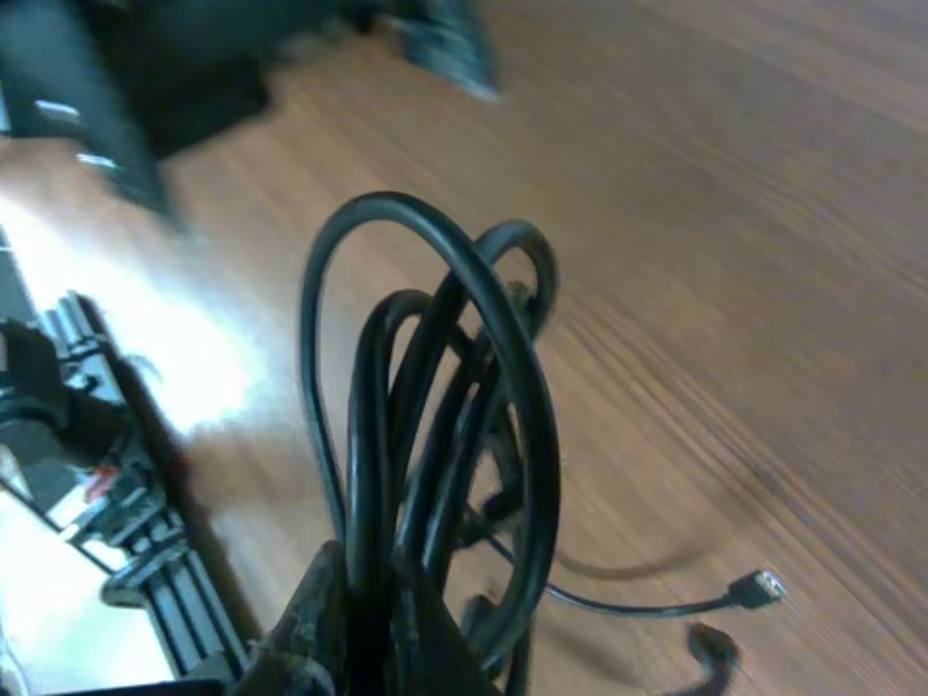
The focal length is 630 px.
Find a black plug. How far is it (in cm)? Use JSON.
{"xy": [754, 590], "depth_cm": 36.4}
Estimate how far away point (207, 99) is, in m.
0.23
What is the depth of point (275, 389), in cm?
54.8
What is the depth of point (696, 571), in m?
0.38
